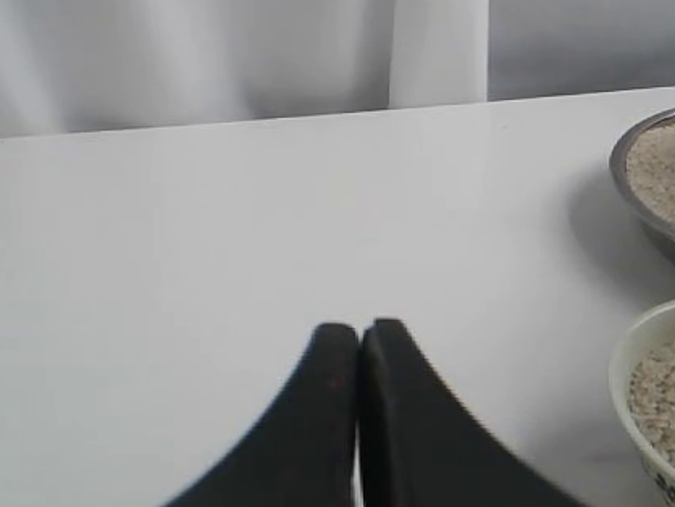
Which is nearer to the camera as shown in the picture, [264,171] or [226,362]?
[226,362]

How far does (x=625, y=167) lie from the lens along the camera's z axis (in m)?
0.483

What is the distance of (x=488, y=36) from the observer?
67.8cm

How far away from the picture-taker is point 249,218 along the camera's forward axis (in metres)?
0.539

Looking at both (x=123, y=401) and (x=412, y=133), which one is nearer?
(x=123, y=401)

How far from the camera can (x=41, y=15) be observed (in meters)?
0.644

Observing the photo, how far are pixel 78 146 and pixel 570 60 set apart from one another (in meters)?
0.438

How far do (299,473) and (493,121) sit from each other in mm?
589

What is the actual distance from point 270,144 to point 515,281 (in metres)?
0.266

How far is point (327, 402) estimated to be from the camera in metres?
0.092

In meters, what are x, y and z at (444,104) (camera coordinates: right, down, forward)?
(0.093, -0.129, 0.680)

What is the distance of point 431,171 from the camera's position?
571 millimetres

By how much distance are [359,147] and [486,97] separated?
0.507 ft

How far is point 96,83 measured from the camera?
683 millimetres

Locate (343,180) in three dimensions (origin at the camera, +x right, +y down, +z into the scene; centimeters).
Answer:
(0.4, -5.3, 57.4)

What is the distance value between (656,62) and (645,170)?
0.264 m

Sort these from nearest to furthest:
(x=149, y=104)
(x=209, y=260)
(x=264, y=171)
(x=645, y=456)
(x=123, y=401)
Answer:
(x=645, y=456) < (x=123, y=401) < (x=209, y=260) < (x=264, y=171) < (x=149, y=104)

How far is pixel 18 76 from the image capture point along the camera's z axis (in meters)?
0.669

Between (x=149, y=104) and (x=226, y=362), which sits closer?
(x=226, y=362)

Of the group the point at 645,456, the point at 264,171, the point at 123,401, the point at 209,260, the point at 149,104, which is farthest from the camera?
the point at 149,104

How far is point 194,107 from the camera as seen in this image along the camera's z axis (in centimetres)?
69.5

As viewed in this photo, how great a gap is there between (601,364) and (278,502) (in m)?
0.346

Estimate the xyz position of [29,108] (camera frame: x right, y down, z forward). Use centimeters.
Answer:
(-26.5, -12.5, 68.7)
